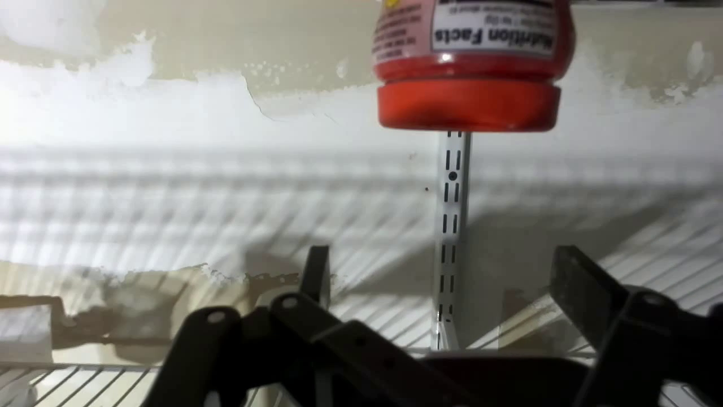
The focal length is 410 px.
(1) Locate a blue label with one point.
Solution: no blue label in view
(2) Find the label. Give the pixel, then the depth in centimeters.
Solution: 491,25, 11.7 cm
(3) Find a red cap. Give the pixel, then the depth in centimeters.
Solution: 468,105, 12.5 cm
